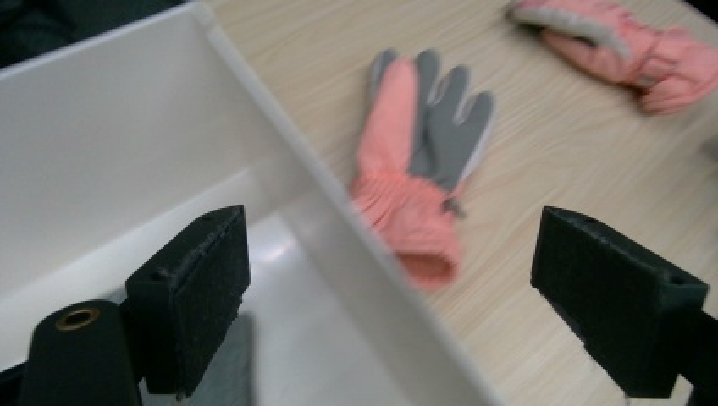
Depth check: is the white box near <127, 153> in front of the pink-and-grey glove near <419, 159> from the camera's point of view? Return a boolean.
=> True
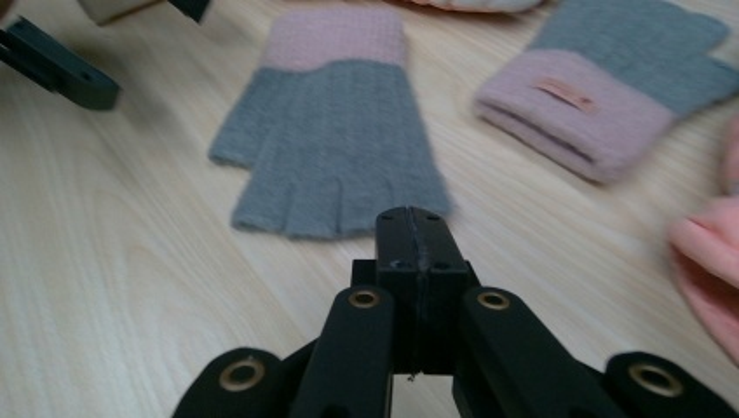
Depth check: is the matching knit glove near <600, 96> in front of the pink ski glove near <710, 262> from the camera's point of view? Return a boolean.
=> False
